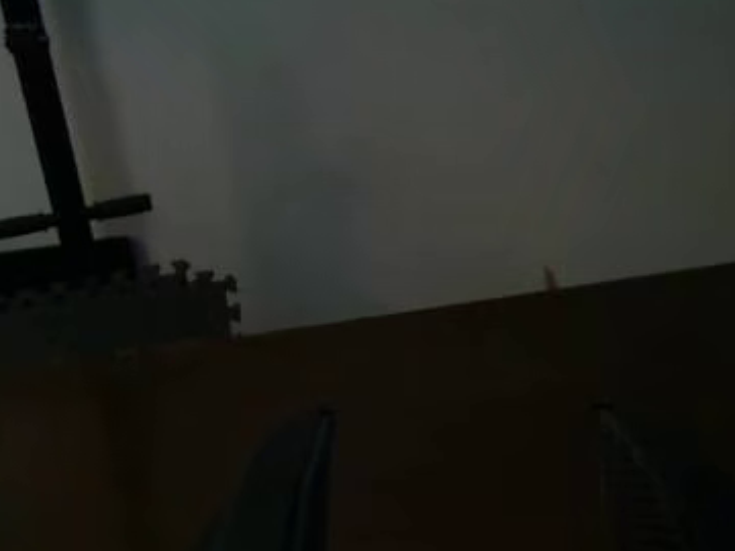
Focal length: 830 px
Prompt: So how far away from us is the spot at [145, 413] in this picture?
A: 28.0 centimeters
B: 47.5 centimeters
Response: B

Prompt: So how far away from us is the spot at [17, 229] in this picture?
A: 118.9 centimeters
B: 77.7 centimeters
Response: A

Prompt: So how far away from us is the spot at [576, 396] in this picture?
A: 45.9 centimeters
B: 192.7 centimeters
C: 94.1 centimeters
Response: A

